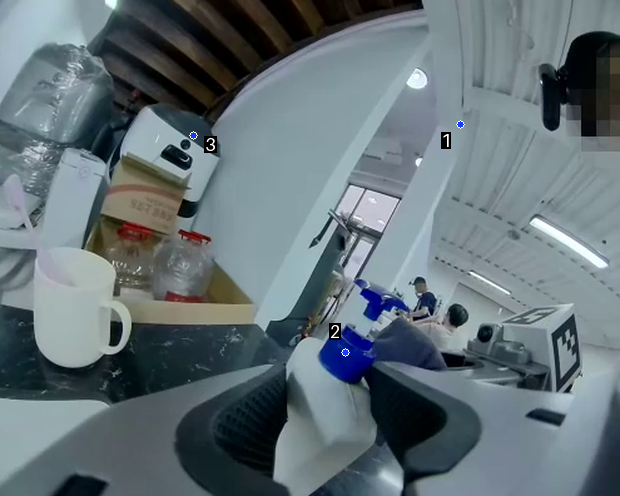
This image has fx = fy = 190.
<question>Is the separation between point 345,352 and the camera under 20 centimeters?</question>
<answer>Yes</answer>
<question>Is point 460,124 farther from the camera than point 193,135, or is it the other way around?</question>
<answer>Point 460,124</answer>
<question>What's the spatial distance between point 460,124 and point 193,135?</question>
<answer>195.3 centimeters</answer>
